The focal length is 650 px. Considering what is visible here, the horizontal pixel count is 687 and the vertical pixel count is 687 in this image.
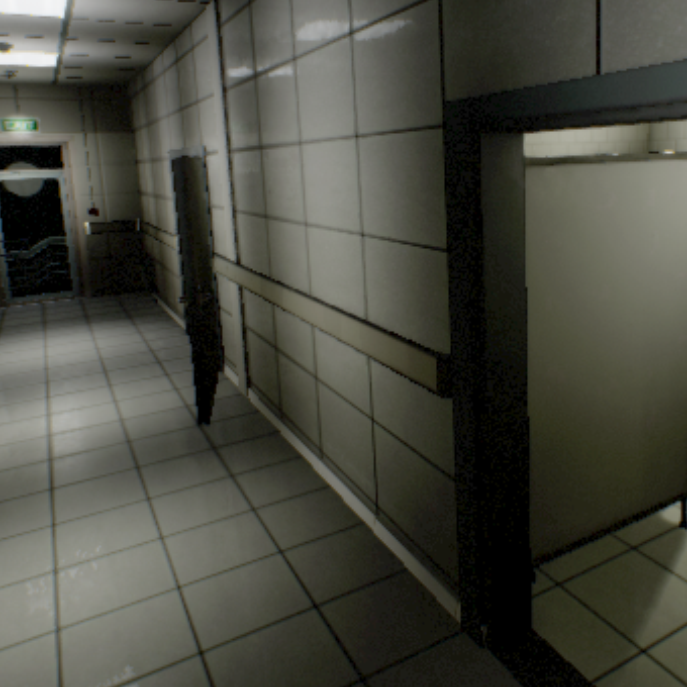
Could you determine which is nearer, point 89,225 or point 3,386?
point 3,386

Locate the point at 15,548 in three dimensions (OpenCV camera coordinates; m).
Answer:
(-1.71, 1.05, 3.95)

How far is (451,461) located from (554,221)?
3.63 ft

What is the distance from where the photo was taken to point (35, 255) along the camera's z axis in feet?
35.3

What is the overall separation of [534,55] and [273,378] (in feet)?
12.0

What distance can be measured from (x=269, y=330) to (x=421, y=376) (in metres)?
2.41

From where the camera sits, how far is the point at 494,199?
7.40 feet

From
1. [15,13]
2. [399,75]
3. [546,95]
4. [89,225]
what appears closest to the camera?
[546,95]

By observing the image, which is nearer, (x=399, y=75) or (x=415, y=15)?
(x=415, y=15)

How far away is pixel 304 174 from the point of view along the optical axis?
152 inches

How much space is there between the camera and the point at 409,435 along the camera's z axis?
3.13m

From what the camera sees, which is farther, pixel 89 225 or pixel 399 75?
pixel 89 225

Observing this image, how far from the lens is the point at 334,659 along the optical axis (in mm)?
2840

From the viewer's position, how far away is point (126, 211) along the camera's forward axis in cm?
1093

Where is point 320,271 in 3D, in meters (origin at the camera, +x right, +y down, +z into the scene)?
(-0.12, -0.45, 3.87)

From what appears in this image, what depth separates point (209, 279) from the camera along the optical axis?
612cm

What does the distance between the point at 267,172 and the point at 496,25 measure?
2.72 metres

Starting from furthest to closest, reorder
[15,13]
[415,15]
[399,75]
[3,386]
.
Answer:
[3,386]
[15,13]
[399,75]
[415,15]

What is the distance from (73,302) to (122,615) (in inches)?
328

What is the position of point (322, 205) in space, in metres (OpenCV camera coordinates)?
(-0.11, -0.81, 3.67)

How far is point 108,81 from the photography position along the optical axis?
32.1 ft

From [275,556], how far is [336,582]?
41 cm

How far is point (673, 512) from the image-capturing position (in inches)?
138
